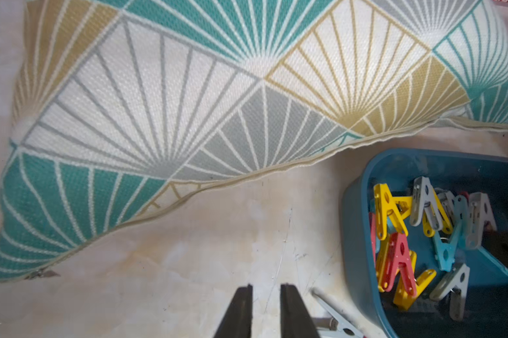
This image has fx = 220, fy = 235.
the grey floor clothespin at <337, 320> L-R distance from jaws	right 0.069 meters
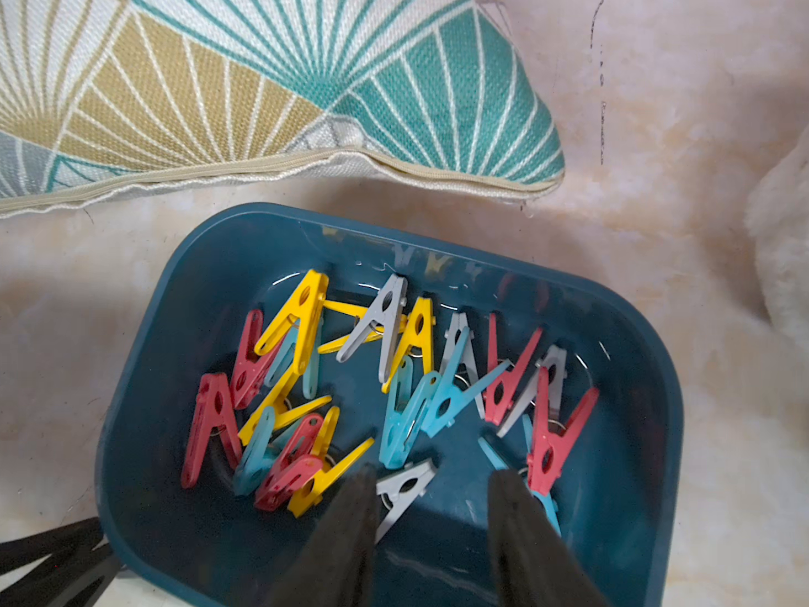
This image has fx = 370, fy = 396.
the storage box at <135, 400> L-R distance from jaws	left 0.147 meters
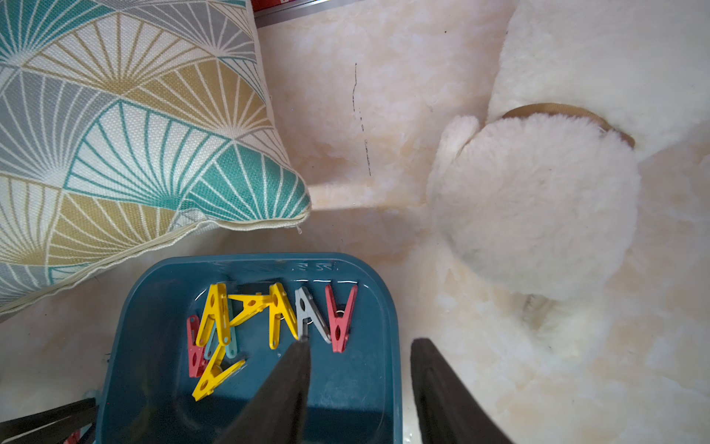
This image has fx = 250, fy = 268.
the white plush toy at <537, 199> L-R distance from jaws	right 0.100 meters
